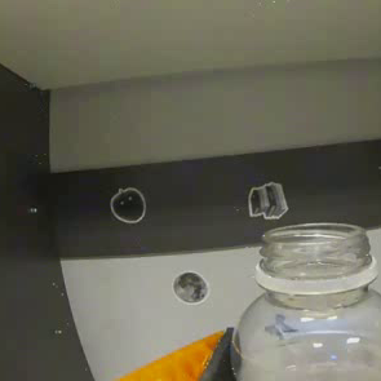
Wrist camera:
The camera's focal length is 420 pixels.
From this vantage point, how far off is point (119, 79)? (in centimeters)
Around 47.6 cm.
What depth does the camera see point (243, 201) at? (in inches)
Around 17.9 in.
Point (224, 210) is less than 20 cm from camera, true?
No.
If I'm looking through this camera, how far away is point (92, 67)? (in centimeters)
Around 43.3 cm.
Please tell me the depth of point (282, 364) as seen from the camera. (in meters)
Around 0.113 m.
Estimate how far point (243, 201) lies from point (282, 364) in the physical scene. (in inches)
Around 13.6 in.
